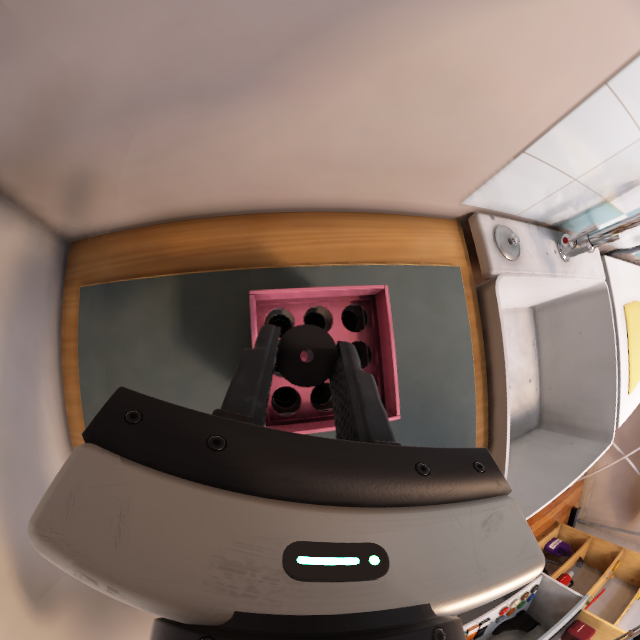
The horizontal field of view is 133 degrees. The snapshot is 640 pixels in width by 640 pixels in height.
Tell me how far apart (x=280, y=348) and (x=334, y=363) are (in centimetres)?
2.9

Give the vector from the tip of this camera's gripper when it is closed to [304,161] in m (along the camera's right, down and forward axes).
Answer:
(-0.009, -0.191, 0.118)

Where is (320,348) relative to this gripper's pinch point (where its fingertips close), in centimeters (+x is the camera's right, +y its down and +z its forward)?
(0.8, -0.2, -1.2)

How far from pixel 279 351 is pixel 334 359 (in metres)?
0.028

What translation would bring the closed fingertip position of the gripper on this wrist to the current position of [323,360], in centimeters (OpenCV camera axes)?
(1.0, 0.5, -1.3)

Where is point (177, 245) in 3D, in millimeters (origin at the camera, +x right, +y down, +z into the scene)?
(-200, -104, 341)

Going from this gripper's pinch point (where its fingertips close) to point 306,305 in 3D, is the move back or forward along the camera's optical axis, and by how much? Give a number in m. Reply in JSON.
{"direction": "forward", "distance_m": 0.086}

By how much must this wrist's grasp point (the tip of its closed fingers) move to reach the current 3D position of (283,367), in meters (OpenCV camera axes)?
(-0.010, 0.008, -0.017)

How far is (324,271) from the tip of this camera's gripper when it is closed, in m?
0.225

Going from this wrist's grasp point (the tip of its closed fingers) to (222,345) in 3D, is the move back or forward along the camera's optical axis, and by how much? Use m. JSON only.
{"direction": "forward", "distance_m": 0.174}

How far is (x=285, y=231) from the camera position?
0.369 metres

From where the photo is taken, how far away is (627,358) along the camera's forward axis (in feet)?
1.581

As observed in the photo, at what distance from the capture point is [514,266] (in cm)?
39.0

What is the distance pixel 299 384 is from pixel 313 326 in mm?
30

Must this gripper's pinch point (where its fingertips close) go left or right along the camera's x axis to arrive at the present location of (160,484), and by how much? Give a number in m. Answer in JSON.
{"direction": "left", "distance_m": 0.021}

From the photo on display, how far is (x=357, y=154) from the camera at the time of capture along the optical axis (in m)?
0.263

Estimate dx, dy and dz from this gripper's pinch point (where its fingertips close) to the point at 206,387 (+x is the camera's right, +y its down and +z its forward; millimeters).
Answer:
(-133, 68, 163)

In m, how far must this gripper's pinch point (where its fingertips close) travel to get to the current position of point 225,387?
0.211

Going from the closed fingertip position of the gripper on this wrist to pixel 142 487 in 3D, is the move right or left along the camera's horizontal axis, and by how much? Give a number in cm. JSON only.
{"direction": "left", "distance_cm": 2.4}

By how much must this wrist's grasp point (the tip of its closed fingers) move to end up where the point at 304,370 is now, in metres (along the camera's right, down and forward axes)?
(0.000, 0.009, -0.015)
